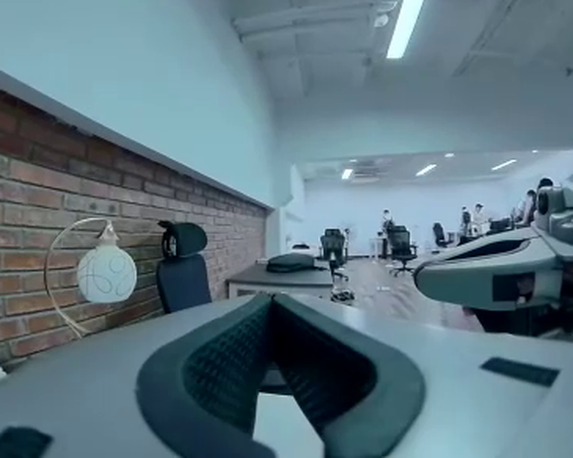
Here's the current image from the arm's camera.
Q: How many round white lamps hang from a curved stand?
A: There is one.
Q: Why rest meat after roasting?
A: Resting lets the juices settle so less of them run out when the meat is cut.
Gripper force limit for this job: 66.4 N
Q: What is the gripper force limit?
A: 66.4 N
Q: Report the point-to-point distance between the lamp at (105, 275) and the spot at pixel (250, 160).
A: 1.71 metres
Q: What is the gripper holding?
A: Nothing
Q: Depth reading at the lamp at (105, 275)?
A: 0.41 metres
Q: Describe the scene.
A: This is a bright, open office or workshop with a brick wall on the left and white walls beyond. Dark gripper fingers reach over a pale surface in front, with office chairs and desks further back. A pale robot-like machine is on the right, and a few people are in the background.
